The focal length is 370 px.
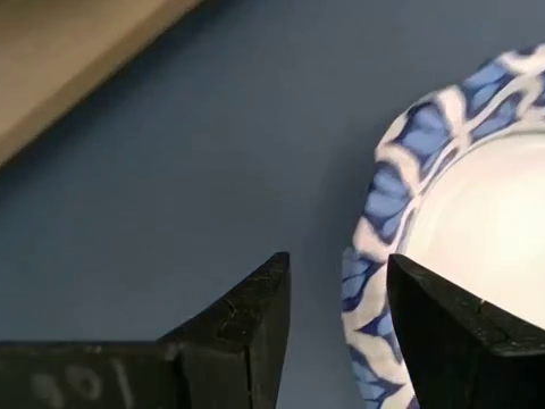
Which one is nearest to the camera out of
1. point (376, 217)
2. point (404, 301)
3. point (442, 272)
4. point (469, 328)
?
point (469, 328)

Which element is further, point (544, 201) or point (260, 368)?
point (544, 201)

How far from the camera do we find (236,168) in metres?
0.185

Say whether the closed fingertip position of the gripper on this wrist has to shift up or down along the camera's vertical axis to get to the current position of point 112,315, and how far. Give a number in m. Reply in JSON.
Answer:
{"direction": "down", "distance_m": 0.033}

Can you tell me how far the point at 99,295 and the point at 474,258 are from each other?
0.173 m

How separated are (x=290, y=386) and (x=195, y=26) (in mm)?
185

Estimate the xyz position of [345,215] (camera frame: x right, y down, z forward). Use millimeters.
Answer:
(37, 5, 183)

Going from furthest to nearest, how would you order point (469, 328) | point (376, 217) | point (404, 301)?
point (376, 217) → point (404, 301) → point (469, 328)

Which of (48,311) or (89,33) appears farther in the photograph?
(48,311)

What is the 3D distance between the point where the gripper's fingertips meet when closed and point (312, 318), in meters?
0.079

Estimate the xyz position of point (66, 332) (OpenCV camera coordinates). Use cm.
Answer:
(-9.6, 6.0, 17.7)

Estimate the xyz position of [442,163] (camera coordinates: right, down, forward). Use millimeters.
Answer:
(66, -16, 137)

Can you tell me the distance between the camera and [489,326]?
0.197ft

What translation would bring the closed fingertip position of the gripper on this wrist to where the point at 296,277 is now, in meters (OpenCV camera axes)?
(-0.007, 0.017, 0.072)

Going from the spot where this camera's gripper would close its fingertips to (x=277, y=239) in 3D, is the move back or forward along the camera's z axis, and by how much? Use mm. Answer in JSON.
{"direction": "forward", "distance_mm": 74}

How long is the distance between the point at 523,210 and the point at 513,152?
0.027 meters

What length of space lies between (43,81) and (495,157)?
178mm

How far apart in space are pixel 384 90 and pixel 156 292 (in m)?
0.154

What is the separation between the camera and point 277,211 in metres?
0.183

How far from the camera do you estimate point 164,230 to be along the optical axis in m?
0.182

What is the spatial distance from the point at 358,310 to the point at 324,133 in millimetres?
100

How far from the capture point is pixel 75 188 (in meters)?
0.183

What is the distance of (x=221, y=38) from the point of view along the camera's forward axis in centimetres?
19.0

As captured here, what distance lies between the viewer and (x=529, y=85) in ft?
0.427

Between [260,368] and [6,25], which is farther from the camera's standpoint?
[6,25]

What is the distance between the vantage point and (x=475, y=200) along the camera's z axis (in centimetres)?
15.4

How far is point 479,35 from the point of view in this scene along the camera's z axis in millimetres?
193
